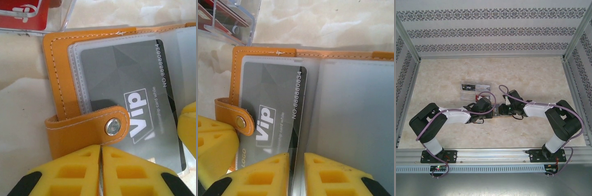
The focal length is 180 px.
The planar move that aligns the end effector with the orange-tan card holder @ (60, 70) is 2.1 centimeters left and 4.1 centimeters up.
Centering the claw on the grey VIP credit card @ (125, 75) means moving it 1.4 centimeters right and 3.5 centimeters up.
